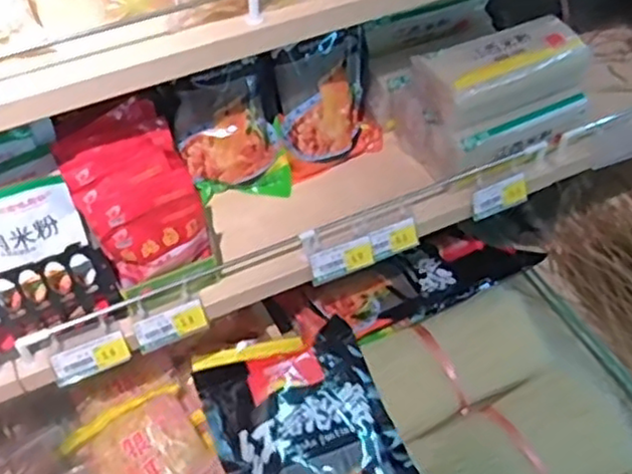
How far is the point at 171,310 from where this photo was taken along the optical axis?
765 mm

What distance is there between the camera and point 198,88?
813mm

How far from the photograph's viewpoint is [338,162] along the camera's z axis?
91.9 centimetres

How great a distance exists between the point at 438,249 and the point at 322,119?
28.7cm

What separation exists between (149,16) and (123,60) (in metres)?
0.050

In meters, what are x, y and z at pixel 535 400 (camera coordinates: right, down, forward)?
(0.276, 0.206, 0.892)

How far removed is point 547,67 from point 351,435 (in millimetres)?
542

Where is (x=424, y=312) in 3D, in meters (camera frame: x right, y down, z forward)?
(0.148, 0.104, 0.964)

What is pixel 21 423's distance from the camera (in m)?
0.875

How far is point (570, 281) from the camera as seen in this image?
3.851 feet

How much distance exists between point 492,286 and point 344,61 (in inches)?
14.40

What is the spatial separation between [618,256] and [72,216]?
88.7 cm

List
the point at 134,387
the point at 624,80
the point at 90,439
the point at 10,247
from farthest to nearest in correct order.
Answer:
the point at 624,80, the point at 134,387, the point at 90,439, the point at 10,247

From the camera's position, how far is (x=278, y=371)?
60.7 cm

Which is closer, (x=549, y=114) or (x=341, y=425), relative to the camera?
(x=341, y=425)

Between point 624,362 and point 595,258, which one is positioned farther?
point 595,258

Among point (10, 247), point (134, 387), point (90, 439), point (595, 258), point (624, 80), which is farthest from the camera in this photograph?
point (595, 258)

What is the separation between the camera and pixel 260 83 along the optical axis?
836 millimetres

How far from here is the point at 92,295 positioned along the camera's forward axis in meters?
0.726

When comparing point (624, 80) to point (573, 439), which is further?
point (624, 80)

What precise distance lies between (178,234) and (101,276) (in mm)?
95

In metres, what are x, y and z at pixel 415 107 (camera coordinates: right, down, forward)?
(0.125, -0.163, 0.886)

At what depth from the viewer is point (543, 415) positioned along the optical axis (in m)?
0.883
